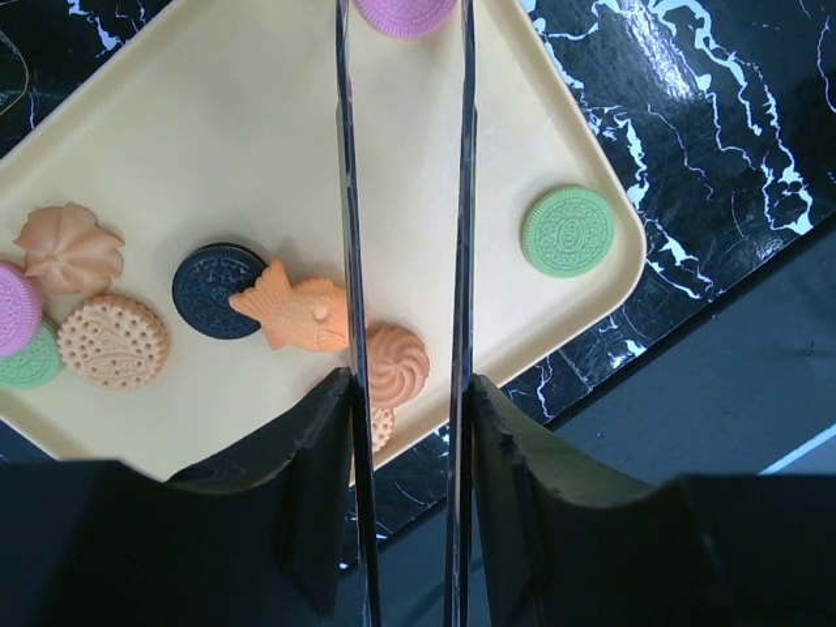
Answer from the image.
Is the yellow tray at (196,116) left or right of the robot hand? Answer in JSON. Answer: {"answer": "left"}
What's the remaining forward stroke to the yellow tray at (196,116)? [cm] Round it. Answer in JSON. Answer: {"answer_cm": 12}
